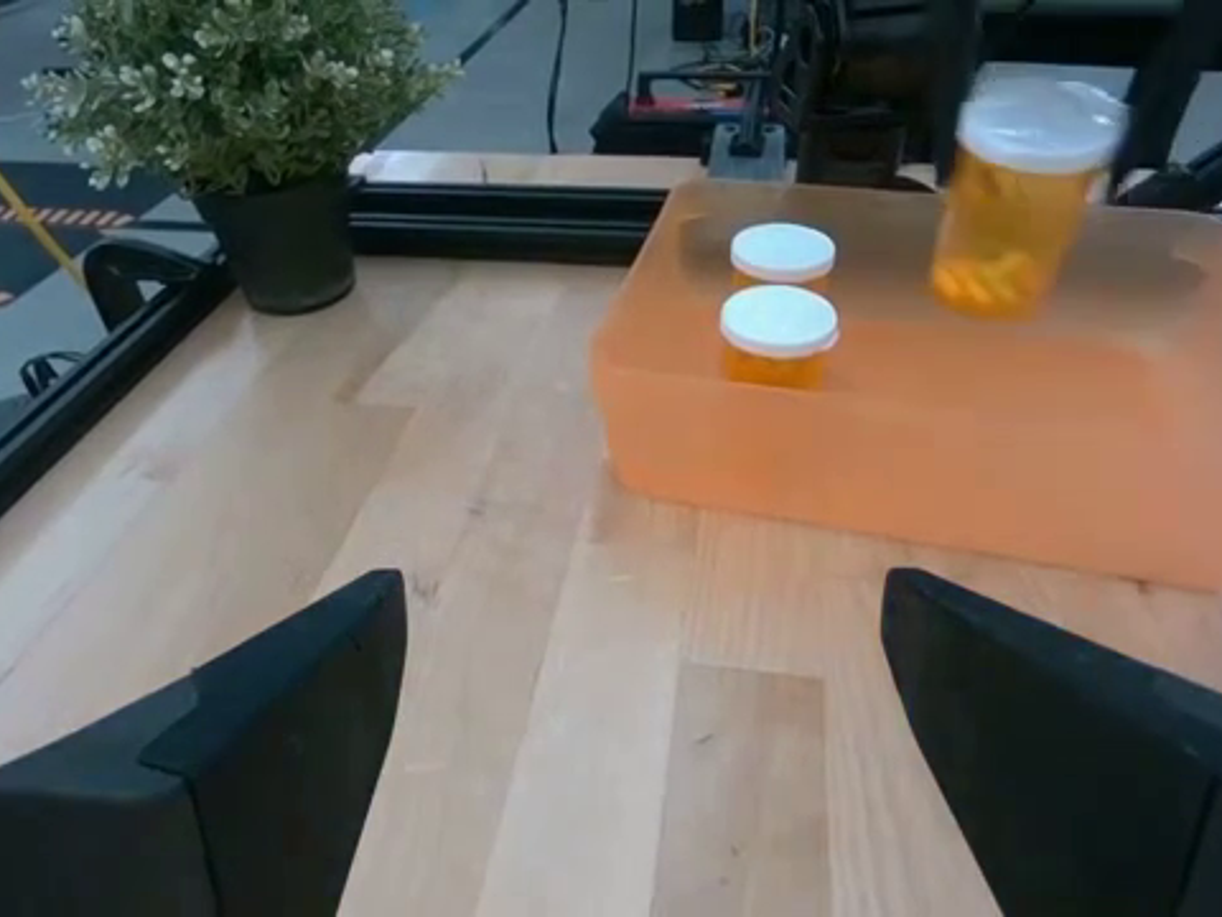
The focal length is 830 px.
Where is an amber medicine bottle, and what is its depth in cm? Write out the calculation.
Pixel: (1017, 210)
Opposite edges: (1006, 314), (1050, 81)
Span in the image = √((1050 − 1006)² + (314 − 81)²) = 237 px
Physical span ≈ 7.5 cm
Distance from the camera = focal length × physical span / span in the image = 830 × 7.5 / 237 = 26.3 cm
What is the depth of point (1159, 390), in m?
0.372
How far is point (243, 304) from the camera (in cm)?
48.7
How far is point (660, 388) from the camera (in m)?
0.297
